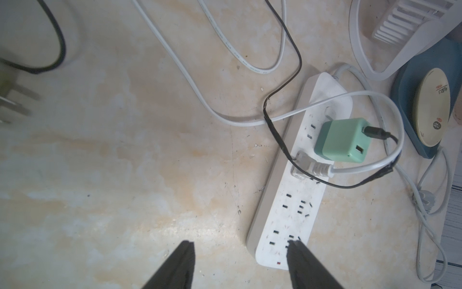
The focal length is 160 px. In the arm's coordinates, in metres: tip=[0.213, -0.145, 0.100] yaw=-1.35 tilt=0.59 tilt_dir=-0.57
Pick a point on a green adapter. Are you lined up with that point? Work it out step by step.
Green adapter: at (342, 142)
Spot straight below the gripper: (199, 193)
Offset right in the image: about 0.132 m
Offset up in the image: about 0.050 m
Image right, in the arm's axes = (cos(yaw), sin(yaw)) = (cos(-1.35), sin(-1.35)) = (0.219, -0.976)
Image up, in the arm's axes = (-sin(yaw), cos(yaw)) = (0.976, 0.219)
Move = offset right * image right + offset up * image up = 0.132 * (0.219, -0.976) + 0.050 * (0.976, 0.219) = (0.078, -0.118) m
New position = tip + move = (0.213, -0.145) + (0.078, -0.118) = (0.291, -0.263) m
Length of the move = sqrt(0.078^2 + (-0.118)^2) = 0.141 m
Lined up (within 0.02 m)? 0.141 >= 0.02, so no
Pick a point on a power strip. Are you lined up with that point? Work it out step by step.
Power strip: at (284, 218)
Spot straight below the gripper: (199, 193)
Offset right in the image: about 0.090 m
Offset up in the image: about -0.030 m
Image right, in the arm's axes = (cos(yaw), sin(yaw)) = (cos(-1.35), sin(-1.35)) = (0.219, -0.976)
Image up, in the arm's axes = (-sin(yaw), cos(yaw)) = (0.976, 0.219)
Move = offset right * image right + offset up * image up = 0.090 * (0.219, -0.976) + (-0.030) * (0.976, 0.219) = (-0.010, -0.094) m
New position = tip + move = (0.213, -0.145) + (-0.010, -0.094) = (0.203, -0.239) m
Length of the move = sqrt((-0.010)^2 + (-0.094)^2) = 0.095 m
Lined up (within 0.02 m)? 0.095 >= 0.02, so no
